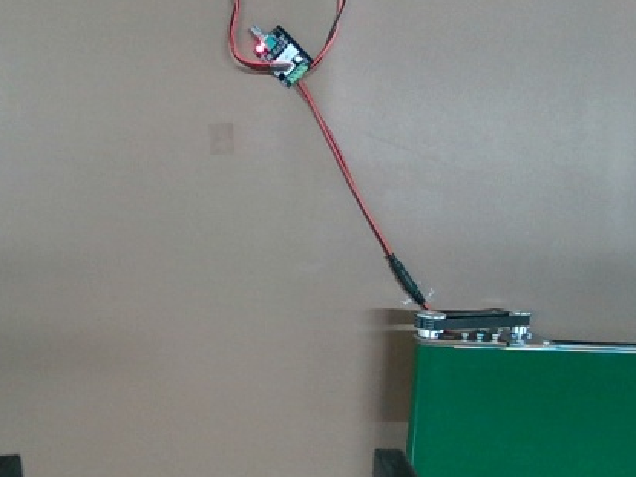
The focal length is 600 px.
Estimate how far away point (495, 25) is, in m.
0.573
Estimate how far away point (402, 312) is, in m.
0.598
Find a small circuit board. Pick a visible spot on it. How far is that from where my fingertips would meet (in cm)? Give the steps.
Where the fingertips would meet: at (202, 466), depth ≈ 16.4 cm
Small circuit board: at (276, 49), depth ≈ 55.6 cm
Ahead = object depth - fingertip depth = 55.6 - 16.4 = 39.2 cm
Right of the fingertips ≈ 4.5 cm
Down from the fingertips ≈ -24.2 cm
Total distance = √(ahead² + right² + down²) = √(39.2² + 4.5² + (-24.2)²) = 46.3 cm
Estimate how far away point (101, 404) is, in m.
0.589
